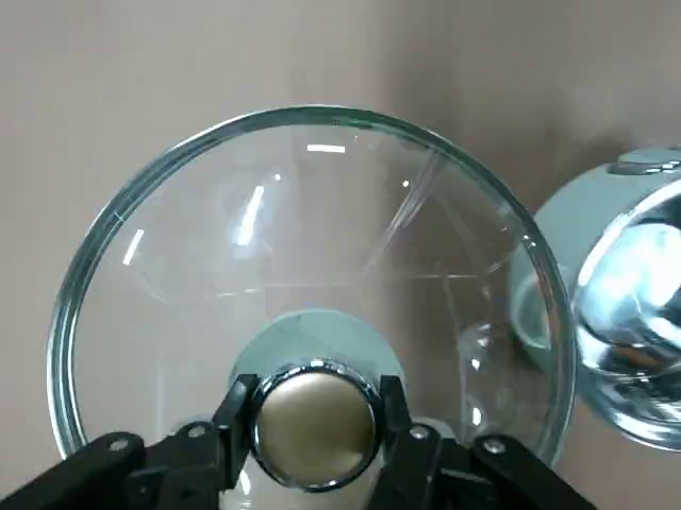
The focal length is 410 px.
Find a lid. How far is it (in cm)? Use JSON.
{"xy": [402, 247], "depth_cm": 40.0}
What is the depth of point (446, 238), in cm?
37.0
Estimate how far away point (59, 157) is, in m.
0.431
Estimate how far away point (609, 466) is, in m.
0.497
